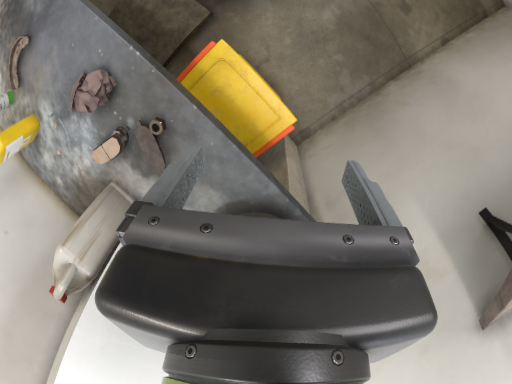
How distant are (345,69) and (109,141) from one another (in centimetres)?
102.4

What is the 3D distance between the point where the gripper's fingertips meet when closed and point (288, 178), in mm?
566

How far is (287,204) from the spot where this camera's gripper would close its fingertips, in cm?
31.7

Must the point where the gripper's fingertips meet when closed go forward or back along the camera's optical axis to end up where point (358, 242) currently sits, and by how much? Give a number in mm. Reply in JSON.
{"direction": "back", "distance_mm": 92}

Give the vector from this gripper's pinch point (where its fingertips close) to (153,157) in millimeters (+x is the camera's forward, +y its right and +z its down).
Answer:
(249, -227, -50)

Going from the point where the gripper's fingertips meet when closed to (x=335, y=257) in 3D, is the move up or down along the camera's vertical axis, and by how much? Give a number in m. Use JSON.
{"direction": "down", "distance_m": 0.043}

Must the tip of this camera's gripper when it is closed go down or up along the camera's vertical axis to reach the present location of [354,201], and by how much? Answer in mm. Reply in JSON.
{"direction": "down", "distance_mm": 28}

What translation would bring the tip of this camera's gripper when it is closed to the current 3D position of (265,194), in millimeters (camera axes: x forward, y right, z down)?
(297, 6, 27)

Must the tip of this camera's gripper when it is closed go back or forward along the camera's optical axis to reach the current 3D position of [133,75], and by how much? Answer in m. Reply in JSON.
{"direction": "forward", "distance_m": 0.158}

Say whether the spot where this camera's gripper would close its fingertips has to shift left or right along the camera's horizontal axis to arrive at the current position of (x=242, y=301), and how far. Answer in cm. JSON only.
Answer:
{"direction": "left", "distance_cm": 1.8}

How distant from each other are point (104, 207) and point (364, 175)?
1.647 feet

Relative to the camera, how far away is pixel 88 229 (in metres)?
0.350

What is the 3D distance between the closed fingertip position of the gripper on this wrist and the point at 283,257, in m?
0.106

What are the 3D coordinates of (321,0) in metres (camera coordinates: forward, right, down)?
(0.683, 0.302, -0.882)

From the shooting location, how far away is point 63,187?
1.660 ft

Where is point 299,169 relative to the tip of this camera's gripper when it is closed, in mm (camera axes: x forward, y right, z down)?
(738, 171, -74)

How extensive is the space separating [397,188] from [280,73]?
754 mm

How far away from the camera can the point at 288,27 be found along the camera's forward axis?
0.786 m

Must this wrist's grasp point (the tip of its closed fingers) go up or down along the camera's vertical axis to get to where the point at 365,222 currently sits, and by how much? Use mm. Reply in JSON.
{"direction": "down", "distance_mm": 40}

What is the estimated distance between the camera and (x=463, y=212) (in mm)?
305
